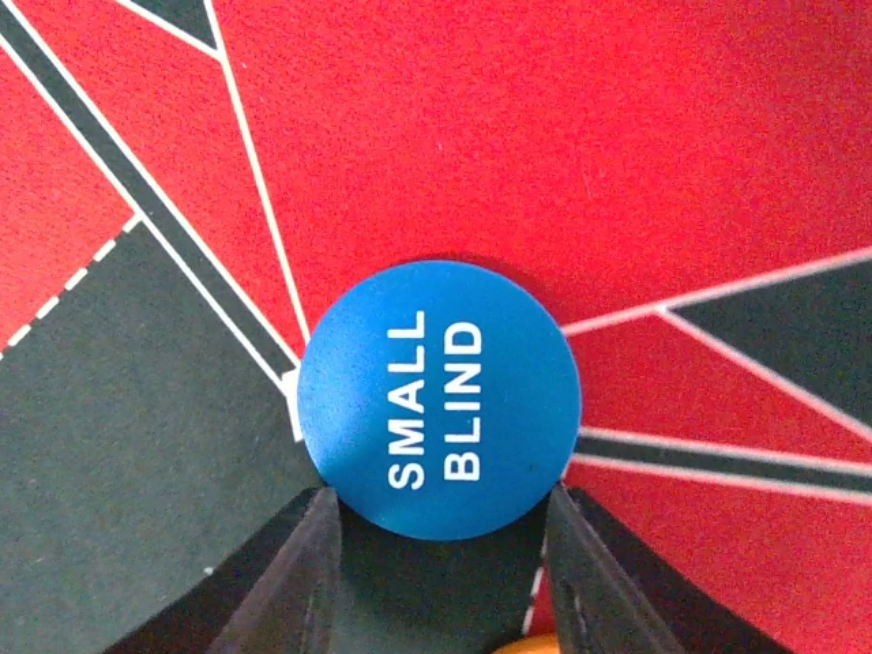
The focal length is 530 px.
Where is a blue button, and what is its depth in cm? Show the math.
Pixel: (440, 391)
Opposite edges: (377, 276), (502, 526)
Span in pixels = √((502 − 377)² + (526 − 276)²) = 280 px
Physical span ≈ 4.6 cm
Depth = focal length × physical span ÷ span in pixels = 530 × 4.6 ÷ 280 = 8.7 cm
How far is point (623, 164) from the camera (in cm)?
8.9
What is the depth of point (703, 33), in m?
0.086
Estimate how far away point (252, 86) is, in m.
0.090
